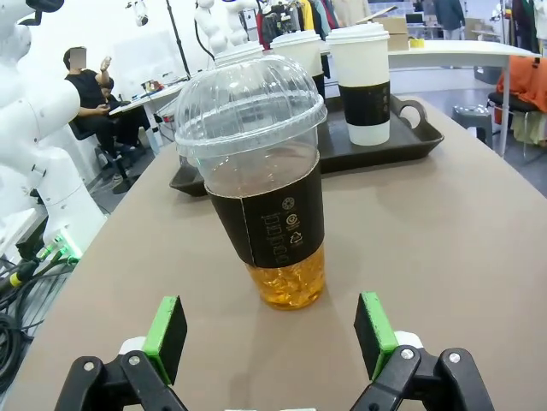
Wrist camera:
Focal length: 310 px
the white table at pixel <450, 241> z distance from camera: 25 centimeters.
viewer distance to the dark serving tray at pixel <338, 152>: 44 centimeters.
